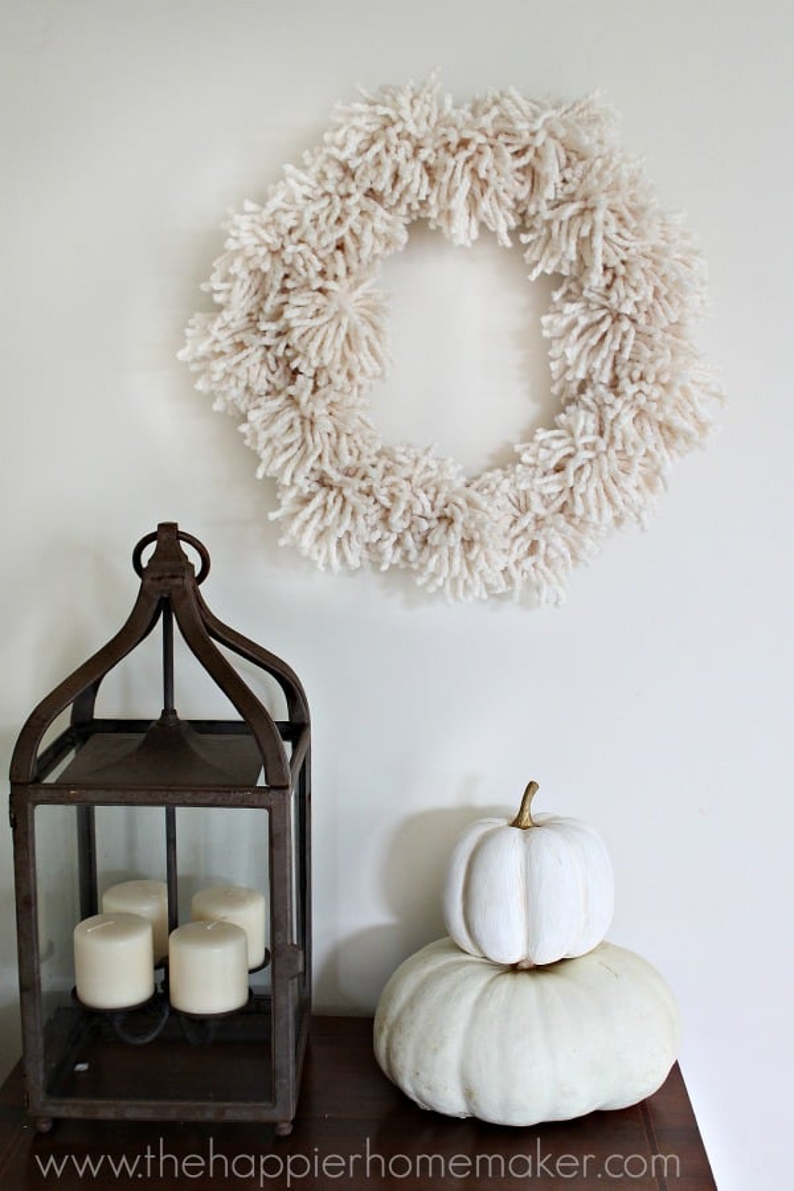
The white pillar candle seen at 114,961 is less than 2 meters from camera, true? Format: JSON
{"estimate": true}

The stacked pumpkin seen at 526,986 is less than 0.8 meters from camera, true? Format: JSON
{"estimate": false}

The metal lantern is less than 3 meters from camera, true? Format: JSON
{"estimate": true}

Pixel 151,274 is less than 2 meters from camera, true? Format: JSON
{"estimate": true}

